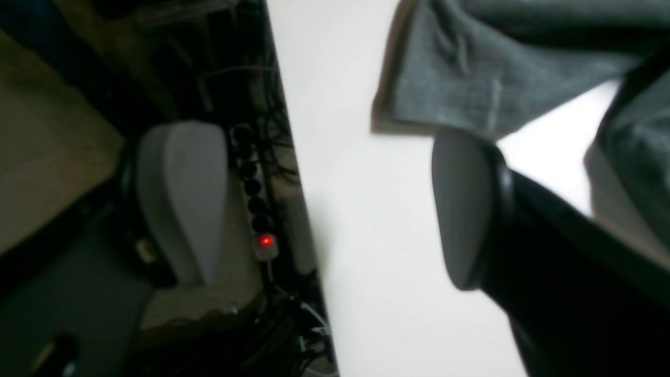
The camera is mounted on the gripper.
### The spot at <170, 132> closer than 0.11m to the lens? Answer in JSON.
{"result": true}

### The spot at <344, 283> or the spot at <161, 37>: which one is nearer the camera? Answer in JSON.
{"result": "spot at <344, 283>"}

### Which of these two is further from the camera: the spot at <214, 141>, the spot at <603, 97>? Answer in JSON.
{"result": "spot at <603, 97>"}

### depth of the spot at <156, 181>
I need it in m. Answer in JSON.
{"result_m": 0.072}

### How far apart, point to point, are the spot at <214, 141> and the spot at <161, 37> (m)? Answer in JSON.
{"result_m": 1.045}

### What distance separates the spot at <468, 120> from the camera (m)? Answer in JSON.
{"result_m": 0.167}

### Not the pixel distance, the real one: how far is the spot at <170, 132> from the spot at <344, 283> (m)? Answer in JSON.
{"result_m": 0.105}

